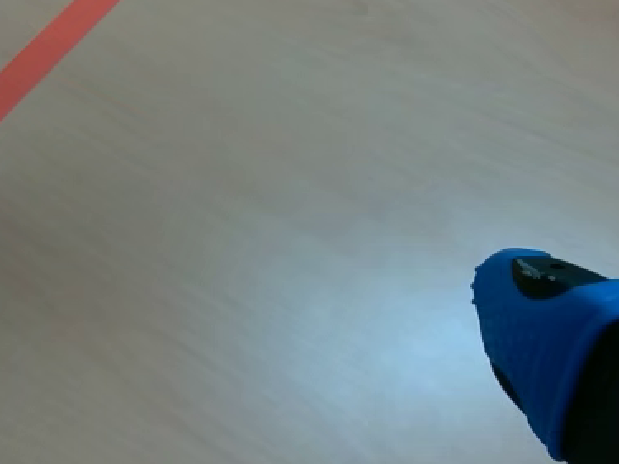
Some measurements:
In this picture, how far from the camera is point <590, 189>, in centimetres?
35.9 cm.
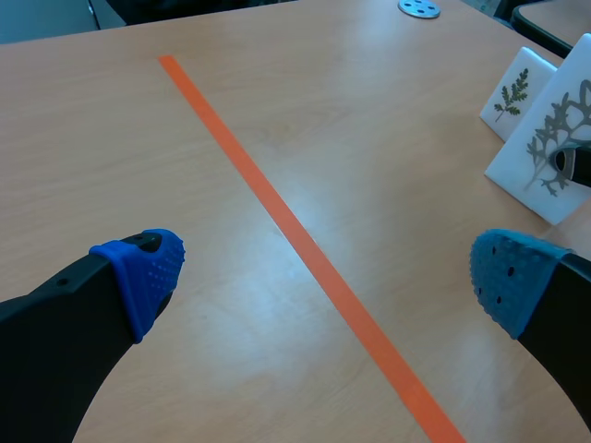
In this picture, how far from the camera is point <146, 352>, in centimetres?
24.5 cm.
